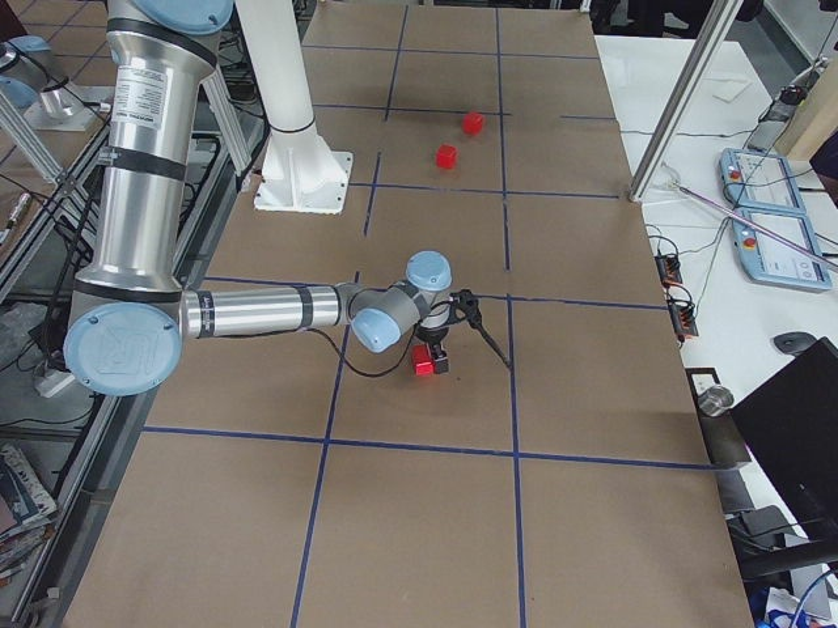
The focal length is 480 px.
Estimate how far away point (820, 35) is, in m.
3.28
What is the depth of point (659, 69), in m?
2.06
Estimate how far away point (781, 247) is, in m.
1.44
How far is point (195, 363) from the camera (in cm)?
113.0
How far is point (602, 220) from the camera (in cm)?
139.8
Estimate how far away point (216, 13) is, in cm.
53.9
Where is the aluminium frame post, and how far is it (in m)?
(719, 20), 1.018 m
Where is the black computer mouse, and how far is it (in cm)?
(794, 343), 125.8 cm
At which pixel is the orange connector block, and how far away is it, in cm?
(668, 263), 138.7 cm
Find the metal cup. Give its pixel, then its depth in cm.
(715, 401), 108.5 cm
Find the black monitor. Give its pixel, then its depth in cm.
(790, 424), 85.8 cm
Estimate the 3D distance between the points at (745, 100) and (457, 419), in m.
1.86
